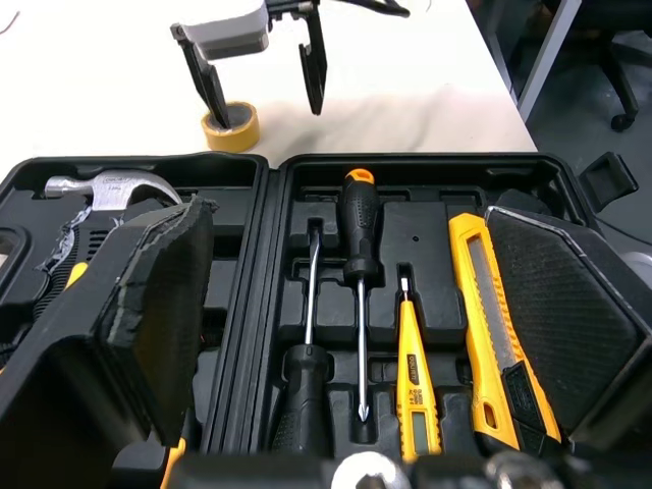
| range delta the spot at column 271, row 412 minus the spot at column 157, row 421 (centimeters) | 12 |
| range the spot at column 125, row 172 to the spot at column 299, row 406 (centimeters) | 21 |
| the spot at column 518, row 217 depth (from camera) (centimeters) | 9 |
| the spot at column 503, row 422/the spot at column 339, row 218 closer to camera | spot at column 503, row 422 |
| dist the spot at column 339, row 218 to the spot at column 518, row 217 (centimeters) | 18 |
